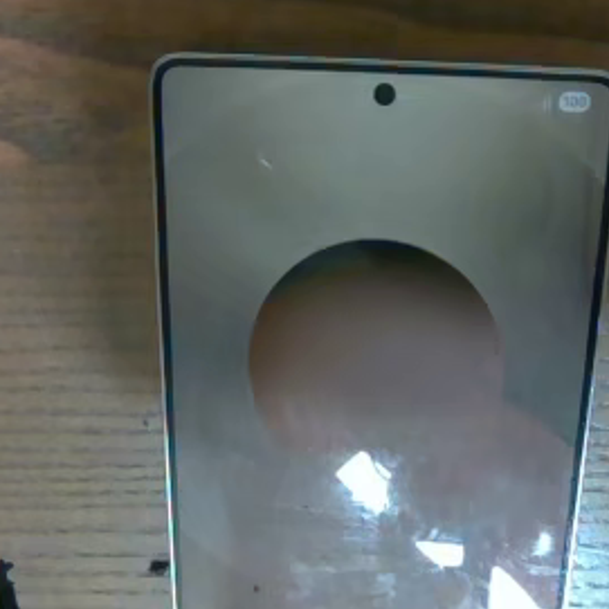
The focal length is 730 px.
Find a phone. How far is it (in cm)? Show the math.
Pixel: (389, 189)
Edge pixels: (167, 412), (587, 412)
Apparent size = 587 − 167 = 420 px
Physical size ≈ 7.6 cm
Distance from the camera = focal length × physical size ÷ apparent size = 730 × 7.6 ÷ 420 = 13.2 cm
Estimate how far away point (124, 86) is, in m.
0.13
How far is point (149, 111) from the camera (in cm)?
12.9
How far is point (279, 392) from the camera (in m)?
0.13
